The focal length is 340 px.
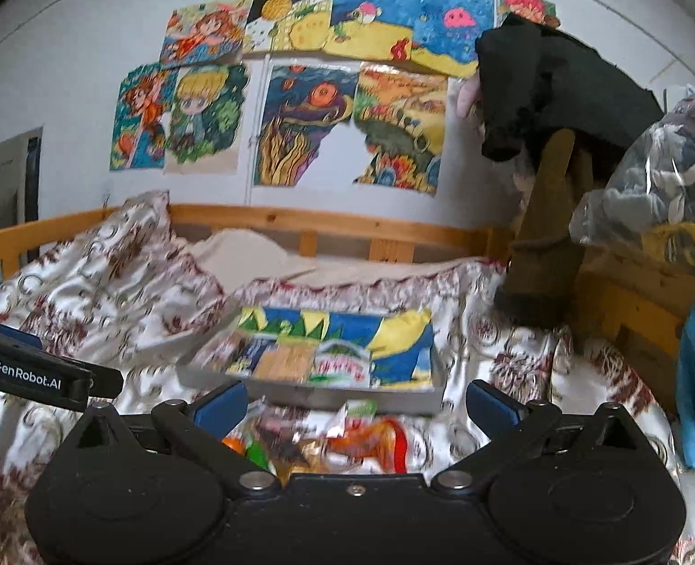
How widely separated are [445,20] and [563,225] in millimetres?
799

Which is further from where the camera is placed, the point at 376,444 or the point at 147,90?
the point at 147,90

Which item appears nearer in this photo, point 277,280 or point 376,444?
point 376,444

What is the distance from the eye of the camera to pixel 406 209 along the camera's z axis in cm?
95.4

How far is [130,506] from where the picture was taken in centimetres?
3.9

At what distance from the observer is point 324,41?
2.691 feet

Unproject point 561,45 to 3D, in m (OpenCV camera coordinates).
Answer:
(0.446, -0.515, 0.475)

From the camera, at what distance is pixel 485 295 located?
24.96 inches

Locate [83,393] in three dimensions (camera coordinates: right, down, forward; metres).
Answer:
(-0.125, 0.049, 0.116)

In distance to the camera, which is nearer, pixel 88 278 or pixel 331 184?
pixel 88 278

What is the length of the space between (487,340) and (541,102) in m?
0.465

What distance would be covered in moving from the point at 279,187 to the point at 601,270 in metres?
0.840

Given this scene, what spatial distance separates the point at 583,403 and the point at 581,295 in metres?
0.274

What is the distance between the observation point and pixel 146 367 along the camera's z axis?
423 mm

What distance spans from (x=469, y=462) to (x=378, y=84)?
1.013m

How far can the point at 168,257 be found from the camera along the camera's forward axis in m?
0.758

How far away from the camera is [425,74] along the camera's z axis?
84.7 cm

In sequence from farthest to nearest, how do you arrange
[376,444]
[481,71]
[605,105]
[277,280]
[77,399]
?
1. [277,280]
2. [481,71]
3. [605,105]
4. [376,444]
5. [77,399]

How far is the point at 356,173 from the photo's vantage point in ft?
3.068

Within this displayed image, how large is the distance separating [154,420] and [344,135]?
0.950m

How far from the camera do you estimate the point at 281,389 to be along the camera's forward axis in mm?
394

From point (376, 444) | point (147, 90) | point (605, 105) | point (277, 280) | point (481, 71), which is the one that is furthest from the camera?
point (147, 90)

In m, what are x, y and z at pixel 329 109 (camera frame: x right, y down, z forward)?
(-0.054, -0.499, 0.888)
